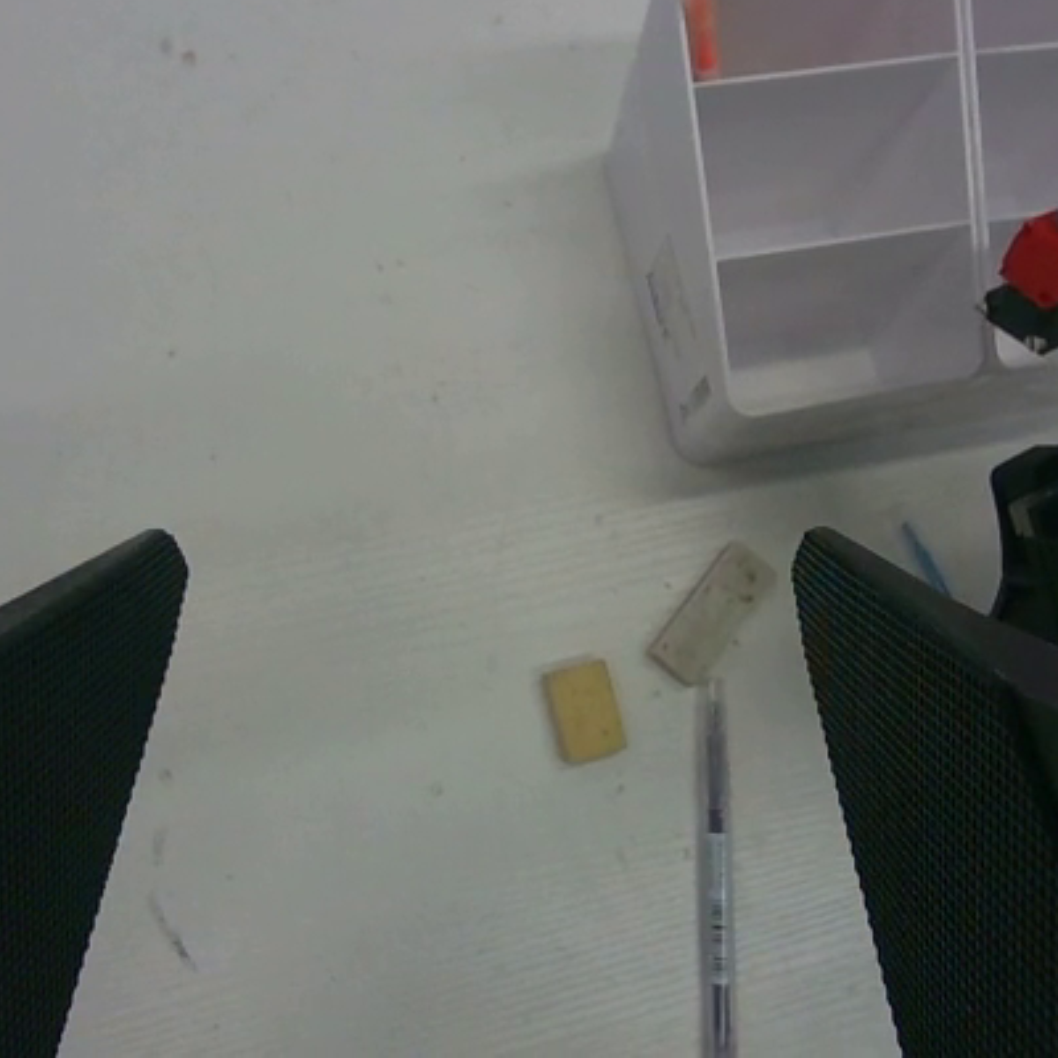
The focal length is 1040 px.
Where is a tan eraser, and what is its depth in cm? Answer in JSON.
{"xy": [577, 689], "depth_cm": 36.4}
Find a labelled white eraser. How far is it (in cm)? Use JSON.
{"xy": [694, 636], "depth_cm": 37.5}
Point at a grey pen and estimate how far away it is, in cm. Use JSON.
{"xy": [712, 720], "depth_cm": 37.6}
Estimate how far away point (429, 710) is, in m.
0.367
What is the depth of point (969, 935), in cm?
9.4
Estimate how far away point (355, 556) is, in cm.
38.0
